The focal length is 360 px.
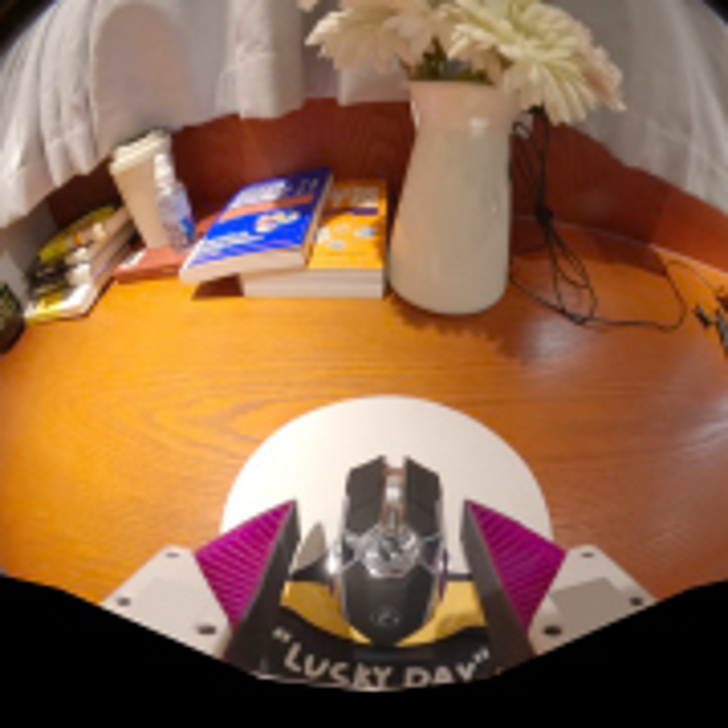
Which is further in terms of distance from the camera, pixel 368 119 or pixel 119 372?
pixel 368 119

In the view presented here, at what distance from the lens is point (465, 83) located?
0.169 metres

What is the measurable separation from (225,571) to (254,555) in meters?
0.014

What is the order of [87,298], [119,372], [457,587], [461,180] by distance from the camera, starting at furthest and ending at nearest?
1. [87,298]
2. [119,372]
3. [461,180]
4. [457,587]

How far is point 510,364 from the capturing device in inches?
11.90

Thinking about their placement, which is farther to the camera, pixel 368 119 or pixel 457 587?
pixel 368 119

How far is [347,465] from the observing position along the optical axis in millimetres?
247

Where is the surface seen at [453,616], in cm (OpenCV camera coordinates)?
(5.5, 15.8, 17.6)

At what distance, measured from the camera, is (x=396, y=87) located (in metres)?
0.287

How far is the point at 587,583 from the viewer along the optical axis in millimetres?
72

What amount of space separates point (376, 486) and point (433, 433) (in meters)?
0.072

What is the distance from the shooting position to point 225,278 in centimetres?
39.9

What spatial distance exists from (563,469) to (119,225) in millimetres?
599

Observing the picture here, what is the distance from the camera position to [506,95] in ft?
0.558

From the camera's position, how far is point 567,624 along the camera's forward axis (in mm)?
58

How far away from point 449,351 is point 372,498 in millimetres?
162

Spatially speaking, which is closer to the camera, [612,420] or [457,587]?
[457,587]

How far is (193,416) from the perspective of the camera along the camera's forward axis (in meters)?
0.281

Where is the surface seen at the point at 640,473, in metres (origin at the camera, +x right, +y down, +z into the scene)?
(0.236, 0.093, 0.223)

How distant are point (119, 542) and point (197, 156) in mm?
514

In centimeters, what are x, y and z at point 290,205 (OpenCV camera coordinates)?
(-8.7, -18.8, 38.6)

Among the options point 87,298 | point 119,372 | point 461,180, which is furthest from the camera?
point 87,298

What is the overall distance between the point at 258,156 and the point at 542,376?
1.536ft
